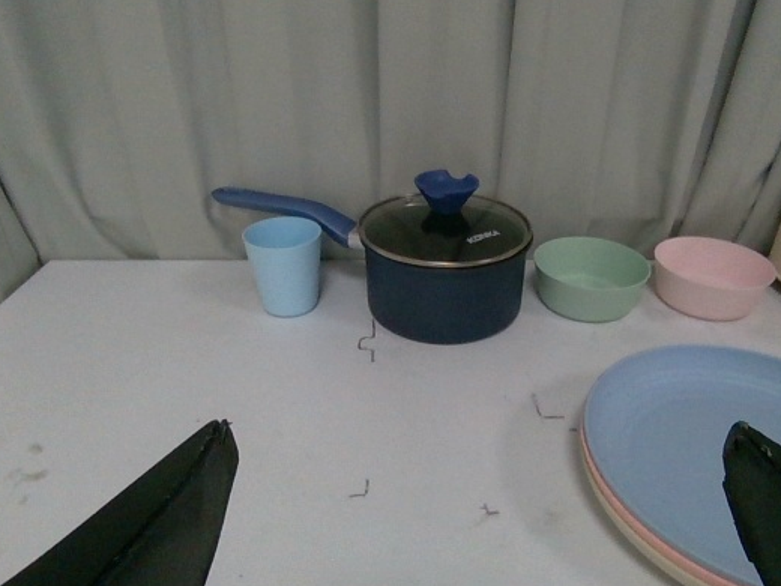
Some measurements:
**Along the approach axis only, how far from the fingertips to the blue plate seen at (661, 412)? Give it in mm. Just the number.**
285

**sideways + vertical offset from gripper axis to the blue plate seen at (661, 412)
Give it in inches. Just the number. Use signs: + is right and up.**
[7.4, -9.5]

